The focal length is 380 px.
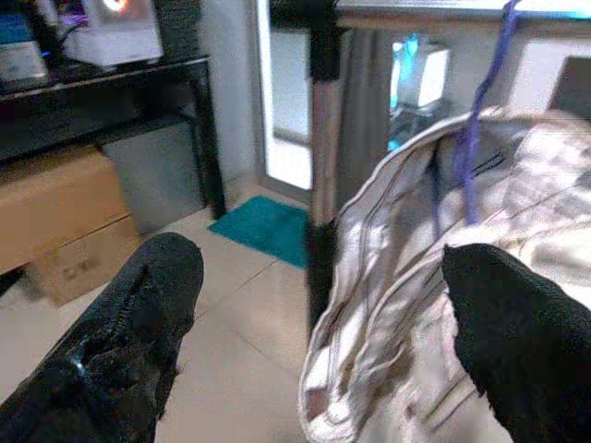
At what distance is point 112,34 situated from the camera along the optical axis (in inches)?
39.56

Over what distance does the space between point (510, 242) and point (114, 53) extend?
1.11 m

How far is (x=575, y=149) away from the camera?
0.715 feet

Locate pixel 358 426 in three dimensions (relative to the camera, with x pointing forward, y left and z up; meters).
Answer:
(0.334, -0.056, -0.187)

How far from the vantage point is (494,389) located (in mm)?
80

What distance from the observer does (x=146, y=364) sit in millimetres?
70

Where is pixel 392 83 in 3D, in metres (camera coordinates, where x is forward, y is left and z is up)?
(1.006, -0.260, 0.361)

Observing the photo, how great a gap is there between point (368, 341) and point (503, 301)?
22.3cm

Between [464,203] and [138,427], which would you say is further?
[464,203]

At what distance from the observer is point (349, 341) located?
34.5 cm

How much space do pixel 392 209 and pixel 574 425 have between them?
23.8 centimetres

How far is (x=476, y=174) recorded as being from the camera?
0.26 m

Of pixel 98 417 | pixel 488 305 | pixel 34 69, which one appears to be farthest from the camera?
pixel 34 69

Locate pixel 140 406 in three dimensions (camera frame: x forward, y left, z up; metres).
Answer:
(0.068, 0.028, -0.034)

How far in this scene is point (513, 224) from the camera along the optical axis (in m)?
0.24

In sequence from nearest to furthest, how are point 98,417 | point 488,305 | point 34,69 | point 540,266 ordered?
point 98,417, point 488,305, point 540,266, point 34,69

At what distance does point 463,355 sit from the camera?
3.64 inches

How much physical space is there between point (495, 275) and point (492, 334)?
0.01 meters

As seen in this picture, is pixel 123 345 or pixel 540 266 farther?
pixel 540 266

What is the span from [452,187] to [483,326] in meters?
0.20

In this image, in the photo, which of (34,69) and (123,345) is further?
(34,69)

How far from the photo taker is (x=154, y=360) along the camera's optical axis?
0.239 ft

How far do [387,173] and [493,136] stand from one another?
74mm
